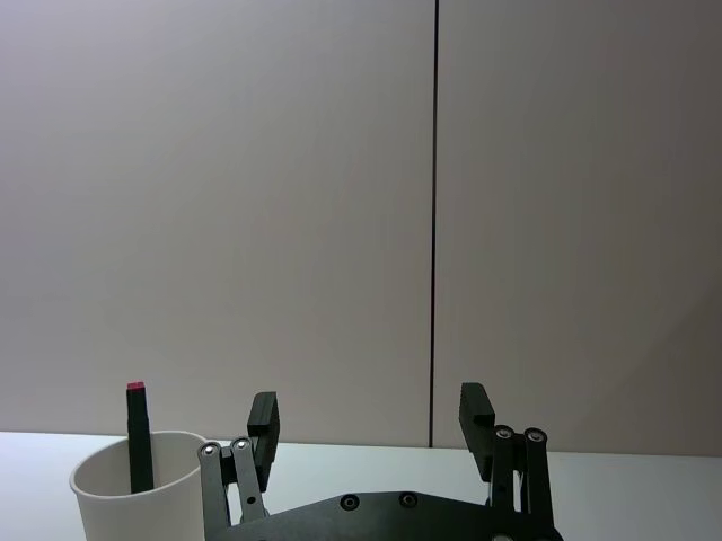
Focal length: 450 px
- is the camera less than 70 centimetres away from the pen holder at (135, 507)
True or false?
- true
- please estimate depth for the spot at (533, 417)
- 52.0 centimetres
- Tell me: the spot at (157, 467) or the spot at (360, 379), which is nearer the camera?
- the spot at (157, 467)
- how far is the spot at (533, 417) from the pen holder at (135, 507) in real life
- 42.5 centimetres
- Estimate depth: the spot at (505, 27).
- 45.8 centimetres
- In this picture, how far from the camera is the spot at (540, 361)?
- 50.9 centimetres
